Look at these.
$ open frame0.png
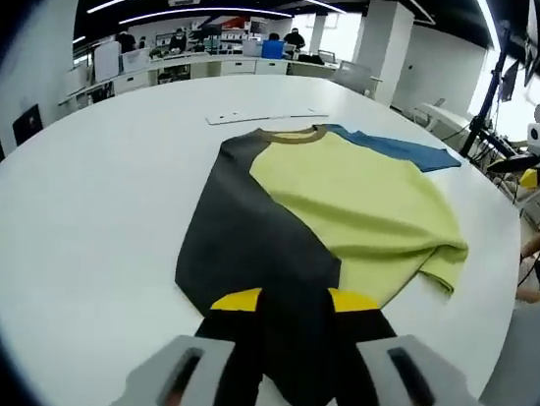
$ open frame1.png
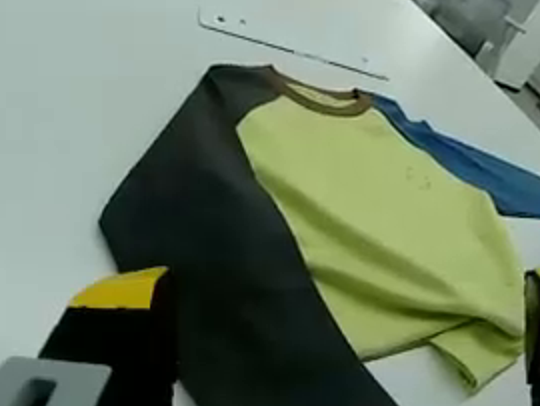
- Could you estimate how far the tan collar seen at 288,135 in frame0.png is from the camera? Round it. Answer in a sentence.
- In camera coordinates, the tan collar seen at 288,135 in frame0.png has a depth of 0.35 m.
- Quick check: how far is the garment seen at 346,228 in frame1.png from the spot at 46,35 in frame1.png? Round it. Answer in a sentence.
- The garment seen at 346,228 in frame1.png and the spot at 46,35 in frame1.png sit about 0.31 m from each other.
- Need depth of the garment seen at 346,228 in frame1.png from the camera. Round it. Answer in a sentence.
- By my estimate, the garment seen at 346,228 in frame1.png is 0.31 m from the camera.
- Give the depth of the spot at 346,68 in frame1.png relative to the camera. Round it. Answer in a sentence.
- The range from the camera to the spot at 346,68 in frame1.png is 0.56 m.
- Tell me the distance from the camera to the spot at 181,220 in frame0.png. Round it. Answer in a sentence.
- The camera's distance to the spot at 181,220 in frame0.png comes out to 0.20 m.
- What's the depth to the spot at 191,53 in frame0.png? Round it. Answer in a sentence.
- Relative to the camera, the spot at 191,53 in frame0.png sits at a depth of 4.10 m.
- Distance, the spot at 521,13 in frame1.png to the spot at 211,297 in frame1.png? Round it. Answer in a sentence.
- The distance of the spot at 521,13 in frame1.png from the spot at 211,297 in frame1.png is about 4.50 m.
